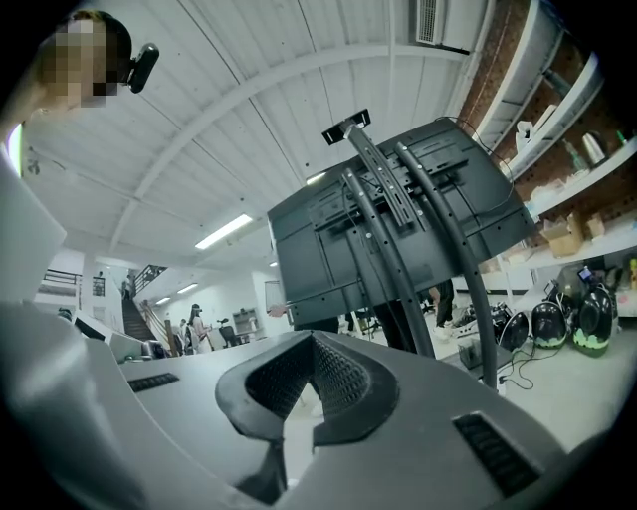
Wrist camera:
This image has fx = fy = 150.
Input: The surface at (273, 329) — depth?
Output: 377.6 cm
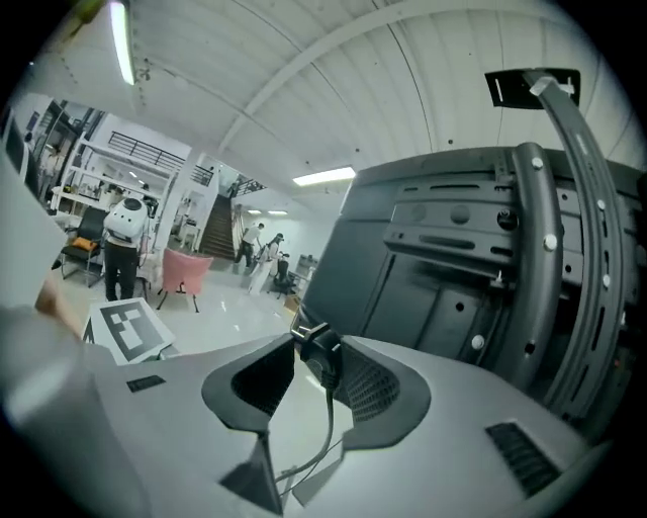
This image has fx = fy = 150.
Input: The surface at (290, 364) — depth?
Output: 9.5 cm
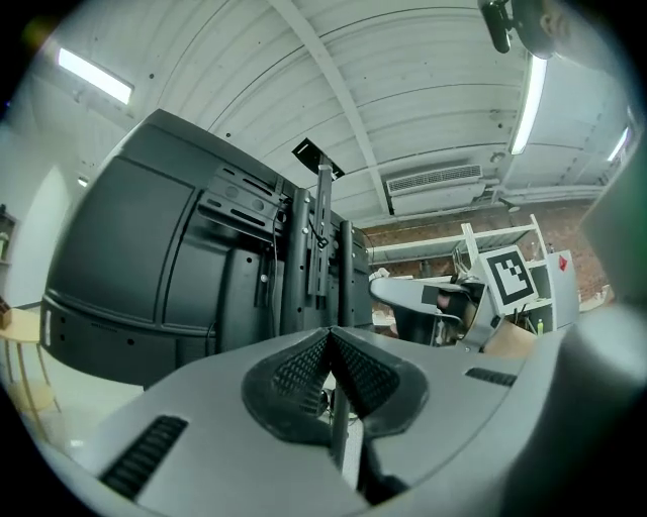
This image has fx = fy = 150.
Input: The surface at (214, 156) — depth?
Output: 35.3 cm
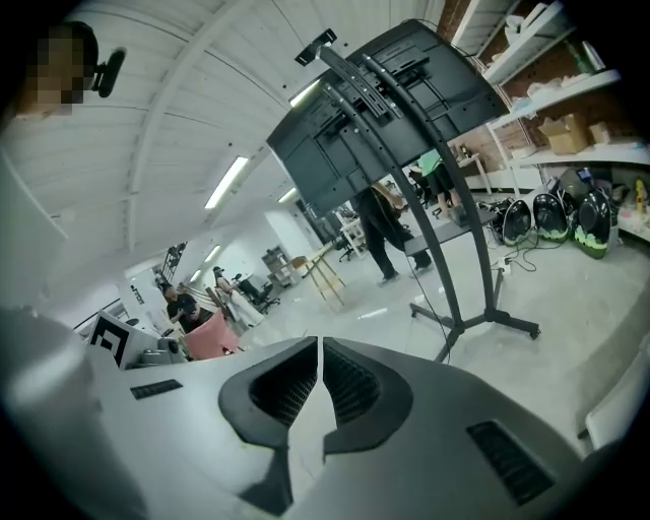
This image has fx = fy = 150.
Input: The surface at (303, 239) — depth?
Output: 468.3 cm
